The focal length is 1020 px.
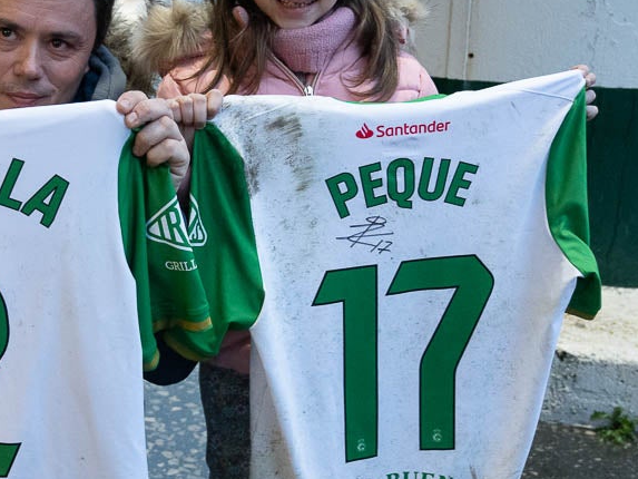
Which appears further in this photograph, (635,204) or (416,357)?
(635,204)

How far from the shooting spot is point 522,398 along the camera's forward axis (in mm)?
1981

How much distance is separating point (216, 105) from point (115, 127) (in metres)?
0.19

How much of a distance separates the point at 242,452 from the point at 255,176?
0.56 metres

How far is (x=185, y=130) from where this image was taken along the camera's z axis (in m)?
1.70

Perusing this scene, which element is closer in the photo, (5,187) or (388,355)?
(5,187)

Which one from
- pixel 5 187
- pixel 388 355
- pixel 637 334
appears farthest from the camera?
pixel 637 334

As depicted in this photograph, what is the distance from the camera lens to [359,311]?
186cm

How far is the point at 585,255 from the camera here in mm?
1936

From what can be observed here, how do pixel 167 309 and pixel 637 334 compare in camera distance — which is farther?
pixel 637 334

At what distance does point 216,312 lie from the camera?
1.72 m

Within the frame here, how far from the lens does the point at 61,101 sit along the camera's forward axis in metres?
1.89

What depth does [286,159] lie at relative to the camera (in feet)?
5.81

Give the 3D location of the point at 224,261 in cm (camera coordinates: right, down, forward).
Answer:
(-16, 4, 174)

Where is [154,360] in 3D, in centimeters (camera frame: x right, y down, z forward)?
(-28, 20, 168)

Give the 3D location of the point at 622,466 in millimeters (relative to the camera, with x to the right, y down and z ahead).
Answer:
(870, 657, 3097)

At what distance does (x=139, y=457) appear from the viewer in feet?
5.43

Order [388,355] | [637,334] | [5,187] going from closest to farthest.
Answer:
[5,187]
[388,355]
[637,334]

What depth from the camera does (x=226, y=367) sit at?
1931 millimetres

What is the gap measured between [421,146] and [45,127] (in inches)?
26.4

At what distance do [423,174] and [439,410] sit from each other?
0.45 metres

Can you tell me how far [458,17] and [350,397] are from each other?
2.02 m

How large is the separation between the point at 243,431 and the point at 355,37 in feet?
2.69
